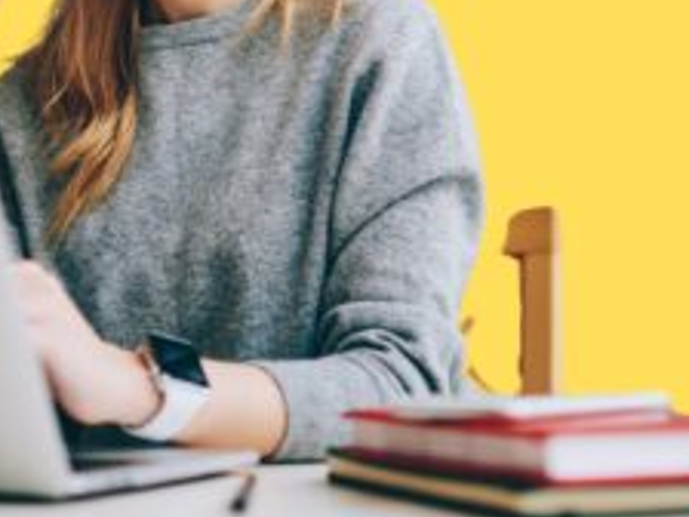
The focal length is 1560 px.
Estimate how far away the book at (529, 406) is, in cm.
91.5
